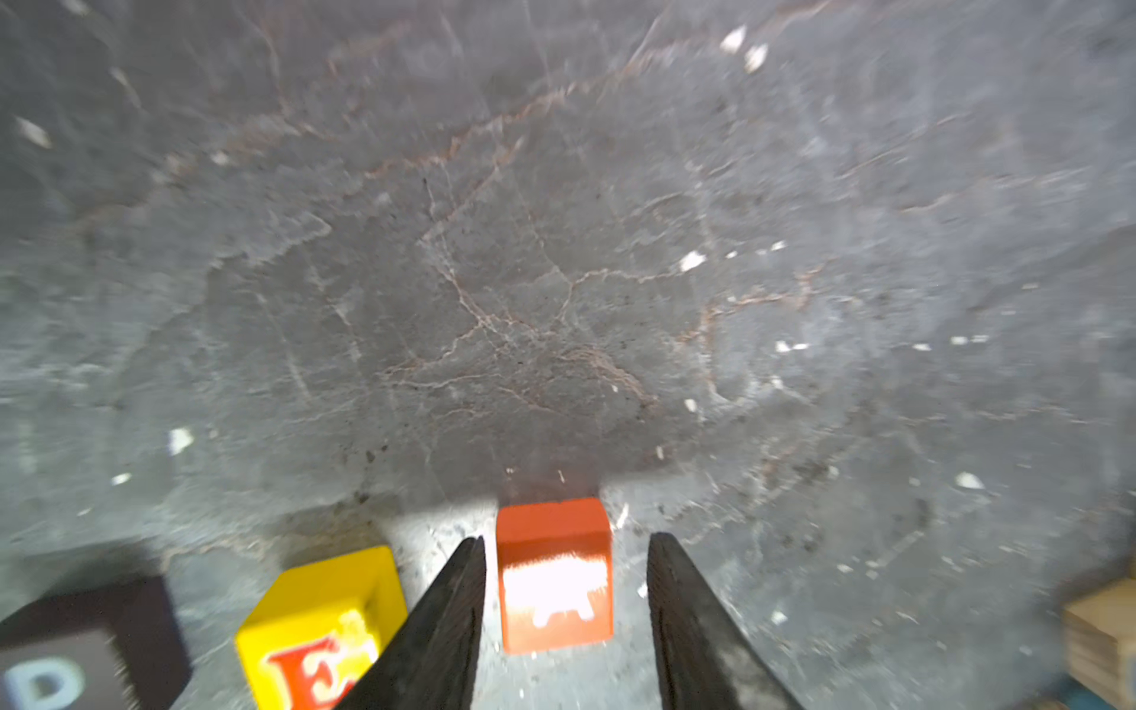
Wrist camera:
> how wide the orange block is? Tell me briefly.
The orange block is approximately 2.9 centimetres in width.
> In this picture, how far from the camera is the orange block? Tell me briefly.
The orange block is at a depth of 10.0 centimetres.
